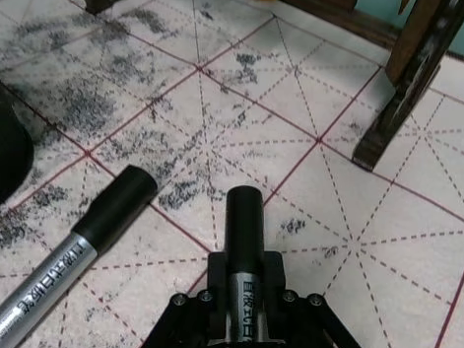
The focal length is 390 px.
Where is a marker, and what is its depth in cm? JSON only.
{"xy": [124, 199], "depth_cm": 19.5}
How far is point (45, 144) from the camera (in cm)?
23.4
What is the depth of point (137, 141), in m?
0.239
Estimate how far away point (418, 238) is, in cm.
20.3
